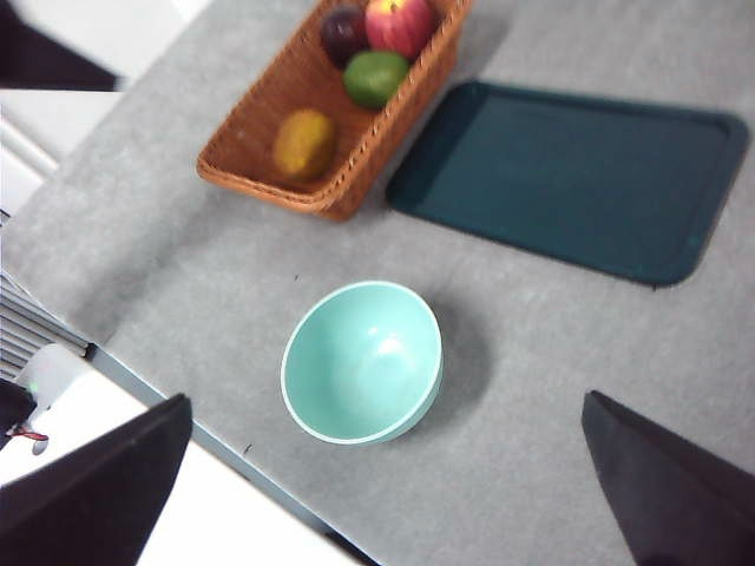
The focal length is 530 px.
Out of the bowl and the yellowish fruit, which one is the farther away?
yellowish fruit
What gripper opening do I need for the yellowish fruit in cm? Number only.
5.7
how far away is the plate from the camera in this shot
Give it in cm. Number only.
44.4
